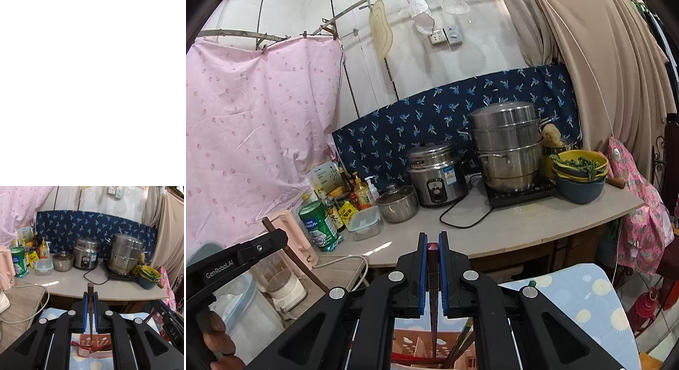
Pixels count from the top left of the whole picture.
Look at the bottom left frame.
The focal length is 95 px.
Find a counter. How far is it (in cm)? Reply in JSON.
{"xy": [74, 283], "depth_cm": 66.2}
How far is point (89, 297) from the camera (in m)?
0.112
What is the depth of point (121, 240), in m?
0.670
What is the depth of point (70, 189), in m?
0.783
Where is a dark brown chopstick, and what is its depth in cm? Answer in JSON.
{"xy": [90, 308], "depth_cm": 11.6}
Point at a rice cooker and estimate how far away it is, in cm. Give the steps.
Position in the image: (86, 252)
Edge pixels: (72, 251), (98, 255)
Size in pixels = √((98 − 72)² + (255 − 251)²) = 26 px
Real size ≈ 22.3 cm
Depth = focal length × real size ÷ size in pixels = 95 × 22.3 ÷ 26 = 81.5 cm
